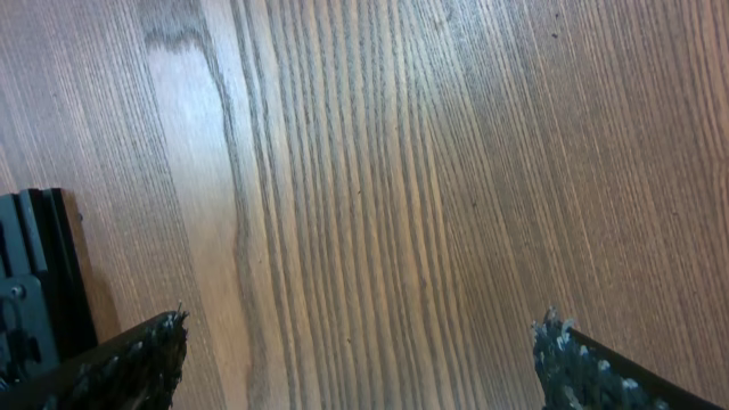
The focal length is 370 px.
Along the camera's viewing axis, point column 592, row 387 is 7.4 cm out.
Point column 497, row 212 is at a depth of 18.5 cm.
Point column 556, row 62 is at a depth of 17.5 cm.
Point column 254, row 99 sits 20.6 cm from the camera.
